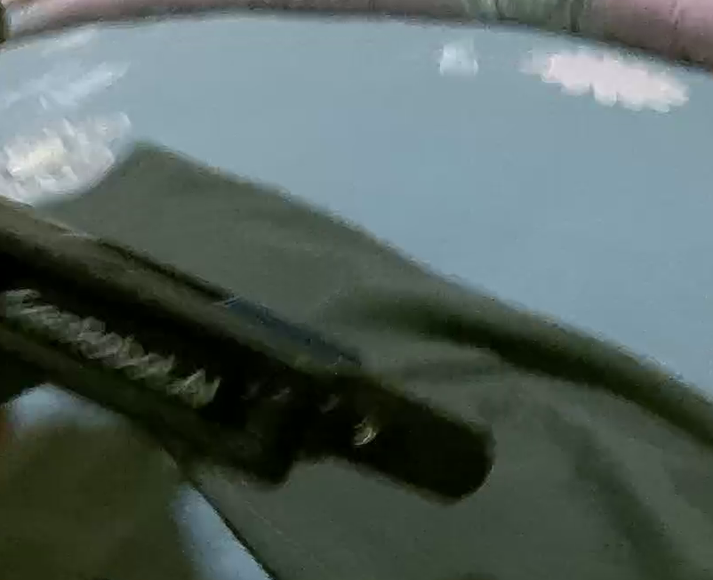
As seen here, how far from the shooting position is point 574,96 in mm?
423

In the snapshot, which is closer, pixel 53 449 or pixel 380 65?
pixel 53 449

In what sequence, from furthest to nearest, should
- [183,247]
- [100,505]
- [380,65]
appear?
[380,65]
[183,247]
[100,505]

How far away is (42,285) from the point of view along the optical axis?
99mm

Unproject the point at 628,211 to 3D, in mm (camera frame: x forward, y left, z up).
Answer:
(299, -129, 42)

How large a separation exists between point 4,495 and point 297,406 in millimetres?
156

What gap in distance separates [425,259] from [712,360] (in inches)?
4.88

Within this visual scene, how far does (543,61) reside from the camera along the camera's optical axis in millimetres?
486

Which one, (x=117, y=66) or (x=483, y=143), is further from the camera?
(x=117, y=66)

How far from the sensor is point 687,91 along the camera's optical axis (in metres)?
0.432

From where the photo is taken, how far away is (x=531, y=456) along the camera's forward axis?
0.616 feet

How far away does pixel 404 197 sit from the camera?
12.76 inches

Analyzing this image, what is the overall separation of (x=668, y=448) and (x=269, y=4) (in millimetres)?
758

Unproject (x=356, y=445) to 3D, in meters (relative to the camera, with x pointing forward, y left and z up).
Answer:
(0.116, 0.000, -0.028)

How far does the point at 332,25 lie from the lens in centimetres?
63.5

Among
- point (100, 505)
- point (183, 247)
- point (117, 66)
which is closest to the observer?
point (100, 505)

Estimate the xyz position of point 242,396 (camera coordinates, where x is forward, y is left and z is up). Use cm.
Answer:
(10.7, 1.9, -1.7)

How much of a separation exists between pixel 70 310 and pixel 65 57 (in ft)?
2.583

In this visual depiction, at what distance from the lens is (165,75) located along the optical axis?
56.9cm

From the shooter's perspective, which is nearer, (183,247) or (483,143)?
(183,247)

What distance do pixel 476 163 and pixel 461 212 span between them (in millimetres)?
52

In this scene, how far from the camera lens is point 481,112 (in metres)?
0.404

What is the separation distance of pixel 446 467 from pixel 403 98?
1.159 feet
